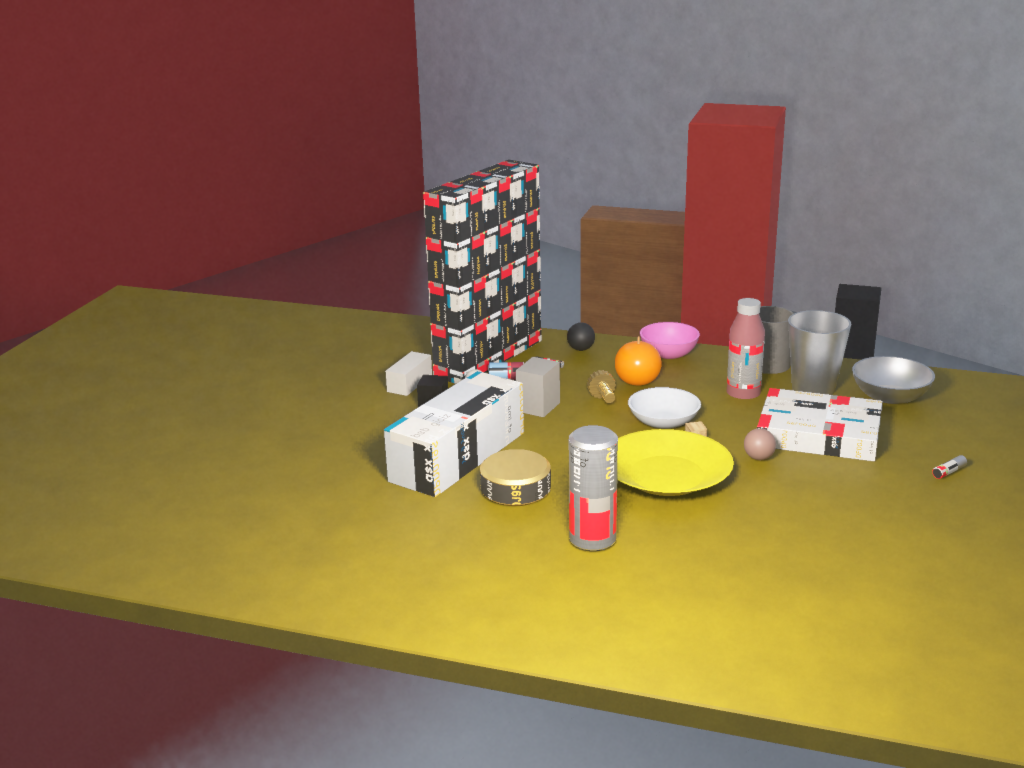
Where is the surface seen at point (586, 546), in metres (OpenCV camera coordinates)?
(0.082, 0.179, 1.363)

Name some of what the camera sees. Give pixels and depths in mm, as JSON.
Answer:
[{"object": "bowl", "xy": [664, 407], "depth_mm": 1674}, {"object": "bolt", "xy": [602, 385], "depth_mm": 1695}]

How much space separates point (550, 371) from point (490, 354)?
0.164 metres

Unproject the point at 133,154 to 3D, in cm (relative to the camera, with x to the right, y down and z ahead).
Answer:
(-138.6, -84.1, 452.0)

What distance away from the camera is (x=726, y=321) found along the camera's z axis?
11.699 feet

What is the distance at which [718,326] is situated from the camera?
3580mm

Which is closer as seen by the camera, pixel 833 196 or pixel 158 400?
pixel 158 400

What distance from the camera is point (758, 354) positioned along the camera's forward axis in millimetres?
1680

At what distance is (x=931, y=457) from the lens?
1.543 meters

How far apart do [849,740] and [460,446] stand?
0.595 metres

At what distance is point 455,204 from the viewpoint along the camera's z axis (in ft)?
5.408

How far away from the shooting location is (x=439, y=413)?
1.520 metres

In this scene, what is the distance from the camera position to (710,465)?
1.519m

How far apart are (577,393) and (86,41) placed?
321.1 centimetres

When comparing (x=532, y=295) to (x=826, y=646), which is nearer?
(x=826, y=646)

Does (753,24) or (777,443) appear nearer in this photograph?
(777,443)

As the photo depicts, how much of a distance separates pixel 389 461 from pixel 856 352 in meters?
2.580

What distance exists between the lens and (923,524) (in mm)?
1403
